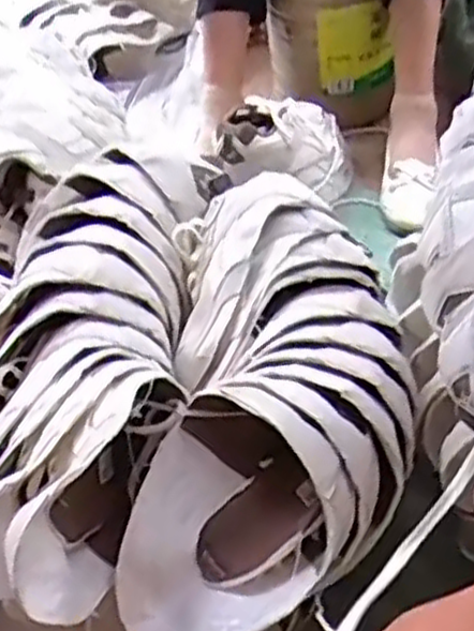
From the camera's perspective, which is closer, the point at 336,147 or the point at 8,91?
the point at 8,91

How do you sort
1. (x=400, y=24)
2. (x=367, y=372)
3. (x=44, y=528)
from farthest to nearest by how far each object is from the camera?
(x=400, y=24) > (x=367, y=372) > (x=44, y=528)

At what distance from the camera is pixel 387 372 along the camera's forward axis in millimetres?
662

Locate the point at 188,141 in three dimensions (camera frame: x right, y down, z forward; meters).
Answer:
(-0.075, -0.271, 1.307)

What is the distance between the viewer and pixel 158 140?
4.399ft

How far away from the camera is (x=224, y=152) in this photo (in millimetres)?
1088

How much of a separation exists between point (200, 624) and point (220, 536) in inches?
2.76

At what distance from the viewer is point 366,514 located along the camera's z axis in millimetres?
589

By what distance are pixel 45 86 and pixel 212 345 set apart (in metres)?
0.48

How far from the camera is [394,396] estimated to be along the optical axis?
655 mm

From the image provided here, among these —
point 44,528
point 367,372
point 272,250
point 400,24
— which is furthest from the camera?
point 400,24

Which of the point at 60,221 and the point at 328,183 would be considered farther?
the point at 328,183

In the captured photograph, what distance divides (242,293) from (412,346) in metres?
0.25

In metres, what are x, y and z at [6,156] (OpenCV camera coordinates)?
(-0.249, -0.171, 0.917)

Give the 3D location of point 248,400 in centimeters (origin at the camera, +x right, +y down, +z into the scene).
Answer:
(0.9, 6.4, 60.5)

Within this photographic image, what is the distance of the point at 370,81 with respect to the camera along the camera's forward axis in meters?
1.22

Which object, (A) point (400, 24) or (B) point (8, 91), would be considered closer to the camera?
(B) point (8, 91)

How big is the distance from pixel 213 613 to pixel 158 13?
1226 mm

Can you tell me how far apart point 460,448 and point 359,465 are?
117 millimetres

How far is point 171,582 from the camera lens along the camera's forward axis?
633 millimetres

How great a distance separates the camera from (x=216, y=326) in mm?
728

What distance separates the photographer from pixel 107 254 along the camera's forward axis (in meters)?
0.73

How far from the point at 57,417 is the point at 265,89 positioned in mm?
922
